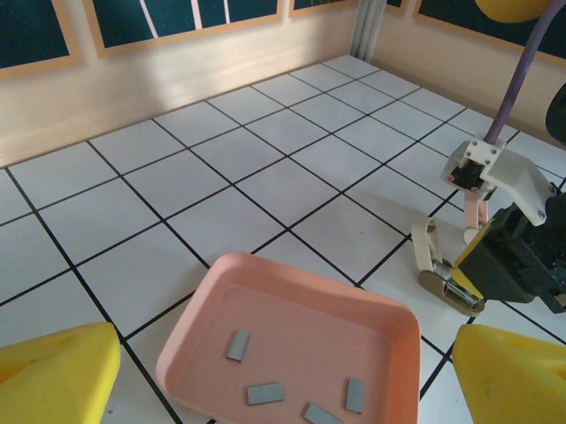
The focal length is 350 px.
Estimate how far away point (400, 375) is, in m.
0.28
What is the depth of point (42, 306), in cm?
31.0
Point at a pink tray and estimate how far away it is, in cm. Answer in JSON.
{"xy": [321, 331], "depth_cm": 31.5}
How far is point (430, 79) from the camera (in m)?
0.76
